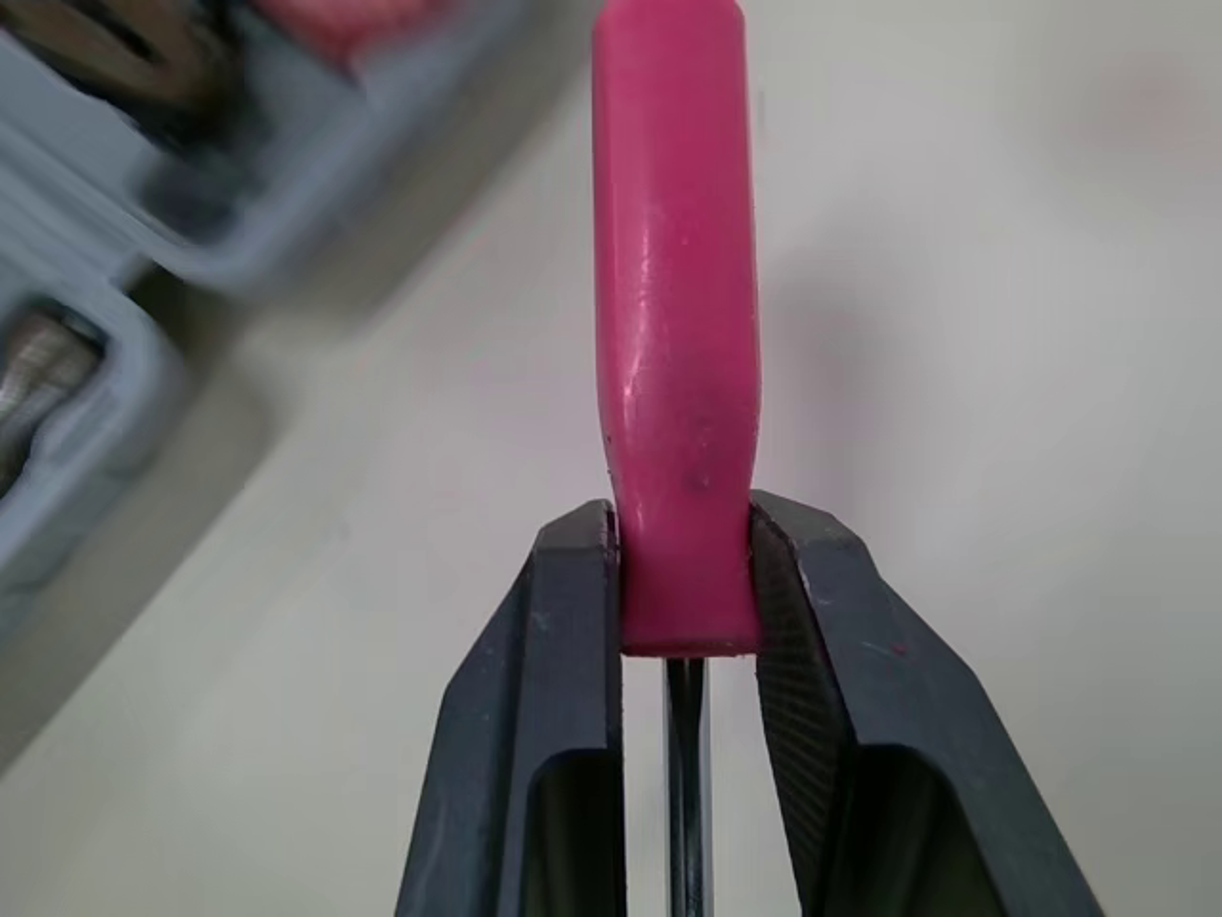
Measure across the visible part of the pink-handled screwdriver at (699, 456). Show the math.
Physical size ≈ 1.7 cm
Opposite edges: (607, 460), (752, 455)
Size in pixels = √((752 - 607)² + (460 - 455)²) = 145 px
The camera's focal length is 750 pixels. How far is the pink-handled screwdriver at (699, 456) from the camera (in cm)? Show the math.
Distance = focal length × physical size / size in pixels = 750 × 1.7 / 145 = 8.8 cm
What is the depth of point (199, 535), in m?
0.15
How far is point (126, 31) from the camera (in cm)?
15.1
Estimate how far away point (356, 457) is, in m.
0.15
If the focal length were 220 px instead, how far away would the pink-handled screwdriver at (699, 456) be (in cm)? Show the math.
Distance = focal length × physical size / size in pixels = 220 × 1.7 / 145 = 2.6 cm
